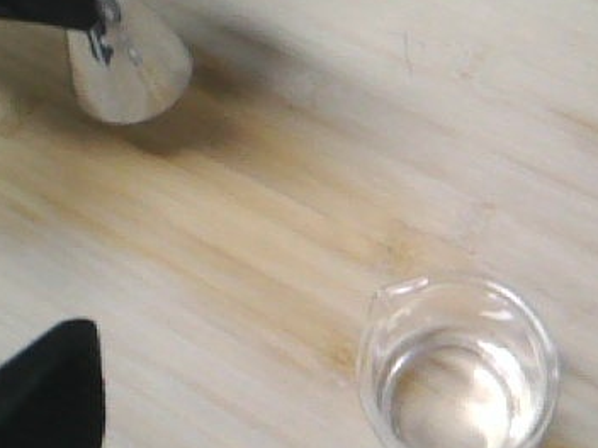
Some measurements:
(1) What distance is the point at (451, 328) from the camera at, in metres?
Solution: Close to 0.264 metres.
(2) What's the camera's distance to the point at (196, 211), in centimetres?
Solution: I'd say 29.4 centimetres.
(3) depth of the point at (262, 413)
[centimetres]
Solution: The depth is 26.1 centimetres.
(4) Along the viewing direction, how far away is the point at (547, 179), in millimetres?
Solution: Close to 283 millimetres.
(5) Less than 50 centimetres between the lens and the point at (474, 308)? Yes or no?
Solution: yes
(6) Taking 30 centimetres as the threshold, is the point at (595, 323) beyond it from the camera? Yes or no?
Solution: no
